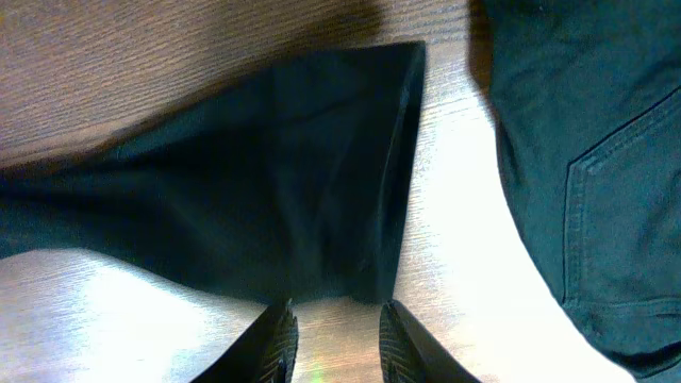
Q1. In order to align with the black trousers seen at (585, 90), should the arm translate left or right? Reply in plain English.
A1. Pretty sure it's right.

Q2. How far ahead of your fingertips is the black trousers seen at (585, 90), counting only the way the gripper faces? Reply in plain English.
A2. Approx. 11.1cm.

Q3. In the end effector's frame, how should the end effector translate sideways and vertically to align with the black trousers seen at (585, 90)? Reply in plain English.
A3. Shift 12.8cm right and 4.5cm up.

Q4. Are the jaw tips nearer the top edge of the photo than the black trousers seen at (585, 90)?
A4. No.

